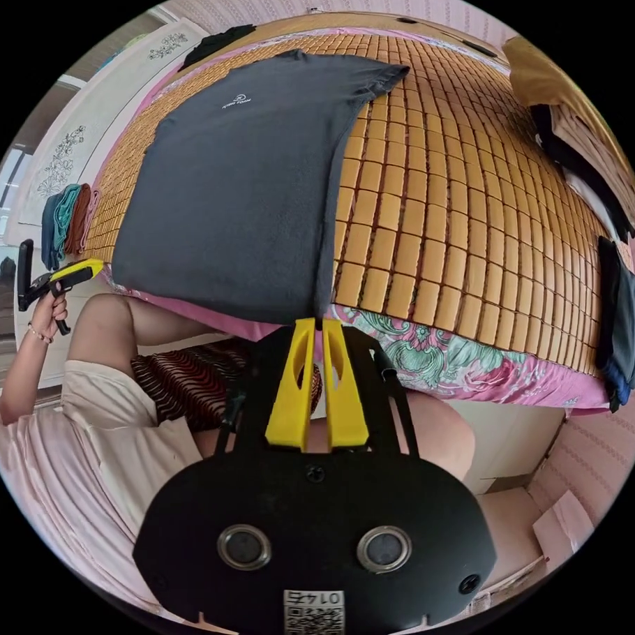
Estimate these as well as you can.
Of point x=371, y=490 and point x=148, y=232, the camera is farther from point x=148, y=232.
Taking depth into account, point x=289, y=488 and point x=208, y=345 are 0.478 metres apart.
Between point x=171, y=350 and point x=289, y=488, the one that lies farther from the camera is point x=171, y=350.
